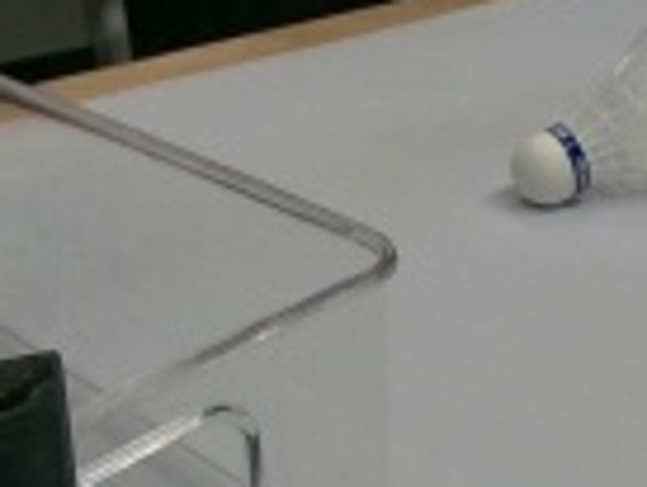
camera to the spot at pixel (446,460) distance pls
(in centimeters) A rough figure will do. Answer in JSON.
Answer: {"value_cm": 24}
Do you think the spot at pixel (210,54) or the spot at pixel (96,200) is closer to the camera? Answer in JSON.
Answer: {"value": "spot at pixel (96,200)"}
At what distance from the camera does the spot at pixel (469,35) appear? (in centimeters) A rough figure will do. Answer in JSON.
Answer: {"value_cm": 57}
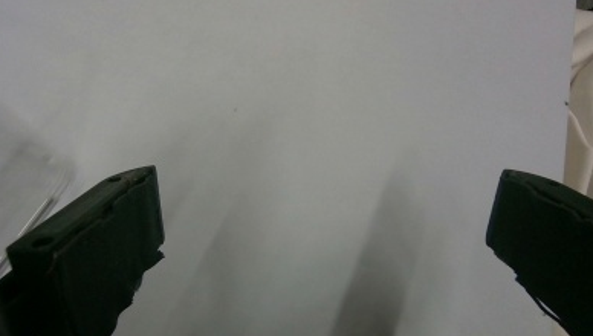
camera to the spot at pixel (509,145) distance pls
(in centimeters) A rough figure will do. Answer in JSON.
Answer: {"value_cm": 16}
Do you think the spot at pixel (16,43) or the spot at pixel (558,222) is closer to the camera? Answer in JSON.
Answer: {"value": "spot at pixel (558,222)"}
At what distance from the camera does the spot at pixel (86,228) appear? (in centimeters) A rough figure will do. Answer in JSON.
Answer: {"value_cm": 6}
